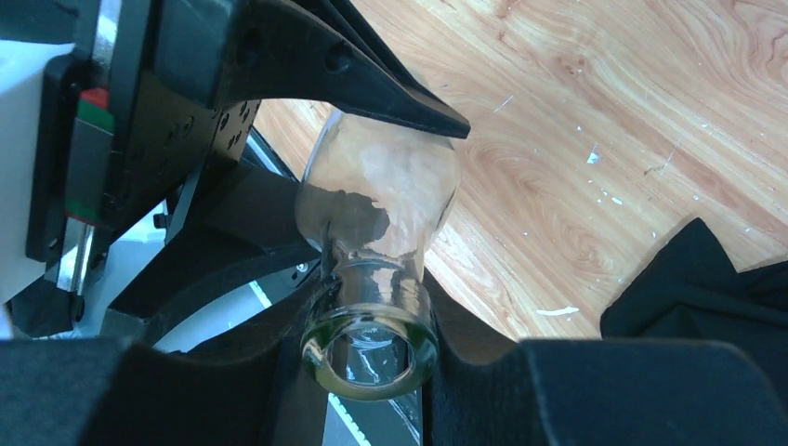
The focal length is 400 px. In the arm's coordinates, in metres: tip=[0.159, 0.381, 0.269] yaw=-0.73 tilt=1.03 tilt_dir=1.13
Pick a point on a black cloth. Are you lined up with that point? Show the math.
Black cloth: at (690, 299)
Spot straight below the gripper: (499, 266)
Gap right in the image ≈ 0.138 m
Gap up in the image ≈ -0.021 m
Image right, in the arm's axes = (cos(yaw), sin(yaw)) = (cos(-0.73), sin(-0.73)) = (0.745, -0.667)
Image up, in the arm's axes = (-sin(yaw), cos(yaw)) = (0.667, 0.745)
Move = gap right * image right + gap up * image up = 0.138 * (0.745, -0.667) + (-0.021) * (0.667, 0.745) = (0.089, -0.108) m
Target = tip + move = (0.159, 0.381) + (0.089, -0.108) = (0.248, 0.273) m
Distance to move = sqrt(0.089^2 + (-0.108)^2) = 0.140 m
Lined up (within 0.02 m)? 0.140 >= 0.02, so no
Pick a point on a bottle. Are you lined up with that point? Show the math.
Bottle: at (381, 177)
Spot straight below the gripper: (499, 266)
Gap right in the image ≈ 0.014 m (as if seen from straight overhead; perspective puts the point's pixel left of the landing spot)
Gap up in the image ≈ 0.031 m
Image right, in the arm's axes = (cos(yaw), sin(yaw)) = (cos(-0.73), sin(-0.73)) = (0.745, -0.667)
Image up, in the arm's axes = (-sin(yaw), cos(yaw)) = (0.667, 0.745)
Move = gap right * image right + gap up * image up = 0.014 * (0.745, -0.667) + 0.031 * (0.667, 0.745) = (0.031, 0.014) m
Target = tip + move = (0.159, 0.381) + (0.031, 0.014) = (0.190, 0.395) m
Distance to move = sqrt(0.031^2 + 0.014^2) = 0.034 m
Lined up (within 0.02 m)? 0.034 >= 0.02, so no
